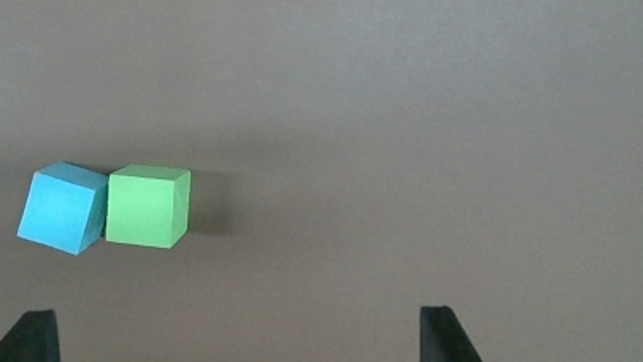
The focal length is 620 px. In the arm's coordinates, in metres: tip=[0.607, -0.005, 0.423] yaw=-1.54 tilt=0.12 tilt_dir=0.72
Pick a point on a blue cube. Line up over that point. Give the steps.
Blue cube: at (61, 208)
Spot straight below the gripper: (301, 145)
Gap right in the picture ≈ -0.211 m
Gap up in the picture ≈ -0.049 m
Picture right, in the arm's axes = (cos(yaw), sin(yaw)) = (cos(-1.54), sin(-1.54)) = (0.031, -1.000)
Picture up, in the arm's axes = (-sin(yaw), cos(yaw)) = (1.000, 0.031)
Move = gap right * picture right + gap up * picture up = -0.211 * (0.031, -1.000) + (-0.049) * (1.000, 0.031) = (-0.056, 0.209) m
Goal = tip + move = (0.607, -0.005) + (-0.056, 0.209) = (0.551, 0.204) m
Length of the move = sqrt((-0.056)^2 + 0.209^2) = 0.216 m
Lined up before the move (within 0.02 m)? 0.216 >= 0.02, so no
